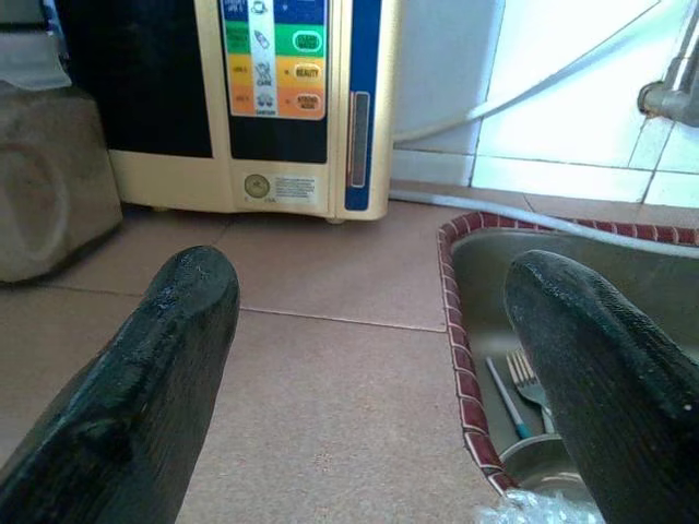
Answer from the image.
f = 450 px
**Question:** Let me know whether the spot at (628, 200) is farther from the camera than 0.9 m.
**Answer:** no

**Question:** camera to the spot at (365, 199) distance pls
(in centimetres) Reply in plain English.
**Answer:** The spot at (365, 199) lies at roughly 33.9 cm from the camera.

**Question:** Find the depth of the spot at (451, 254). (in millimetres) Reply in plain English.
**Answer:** The spot at (451, 254) has a depth from the camera of 387 mm.

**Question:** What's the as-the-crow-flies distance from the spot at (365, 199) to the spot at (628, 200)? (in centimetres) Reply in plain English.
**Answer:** A string stretched from the spot at (365, 199) to the spot at (628, 200) would measure 32.9 cm.

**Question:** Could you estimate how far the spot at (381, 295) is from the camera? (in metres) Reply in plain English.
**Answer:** In camera coordinates, the spot at (381, 295) has a depth of 0.298 m.

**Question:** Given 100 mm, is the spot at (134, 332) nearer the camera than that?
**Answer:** yes

